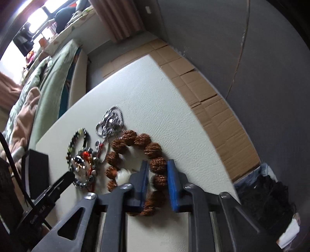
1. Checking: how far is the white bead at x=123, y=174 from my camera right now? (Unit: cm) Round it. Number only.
12
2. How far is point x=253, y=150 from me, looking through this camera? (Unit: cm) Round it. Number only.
45
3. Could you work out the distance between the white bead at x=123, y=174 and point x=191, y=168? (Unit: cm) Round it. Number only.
7
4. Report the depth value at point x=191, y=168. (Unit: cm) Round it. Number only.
12
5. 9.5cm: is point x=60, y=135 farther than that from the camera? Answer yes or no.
yes
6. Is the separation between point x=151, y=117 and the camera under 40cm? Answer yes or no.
yes
